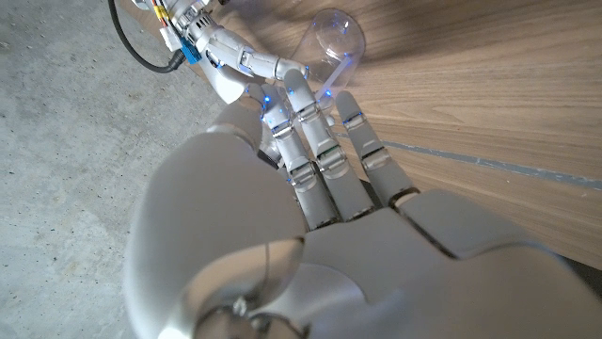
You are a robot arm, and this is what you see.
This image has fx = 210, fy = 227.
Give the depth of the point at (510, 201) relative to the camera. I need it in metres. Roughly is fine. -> 0.33 m
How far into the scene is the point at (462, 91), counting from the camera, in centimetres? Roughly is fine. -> 22 cm
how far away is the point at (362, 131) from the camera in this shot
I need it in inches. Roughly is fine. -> 5 in
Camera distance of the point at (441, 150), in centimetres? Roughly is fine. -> 32 cm
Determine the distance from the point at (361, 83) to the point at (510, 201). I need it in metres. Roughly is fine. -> 0.29 m
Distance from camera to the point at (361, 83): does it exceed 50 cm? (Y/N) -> N
